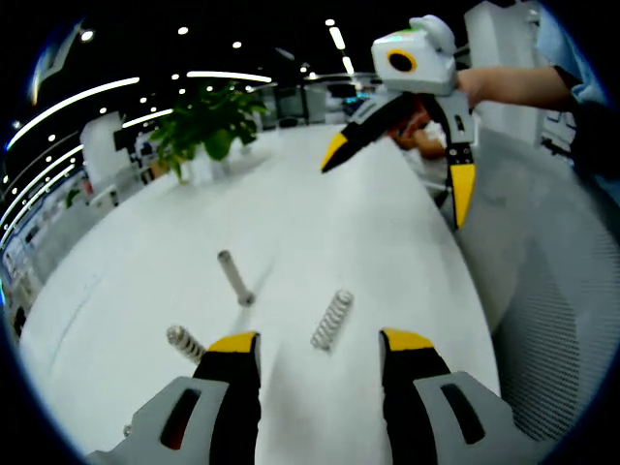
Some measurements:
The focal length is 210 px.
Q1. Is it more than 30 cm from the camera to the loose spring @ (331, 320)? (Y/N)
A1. N

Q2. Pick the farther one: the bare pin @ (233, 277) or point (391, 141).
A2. Point (391, 141), I'd say.

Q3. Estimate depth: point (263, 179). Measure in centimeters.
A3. The camera is 46.7 cm from point (263, 179).

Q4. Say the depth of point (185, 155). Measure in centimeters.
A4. Depth: 46.0 cm.

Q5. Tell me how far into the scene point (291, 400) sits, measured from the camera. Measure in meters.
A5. About 0.106 m.

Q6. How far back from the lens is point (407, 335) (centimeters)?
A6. Its depth is about 9.0 cm.

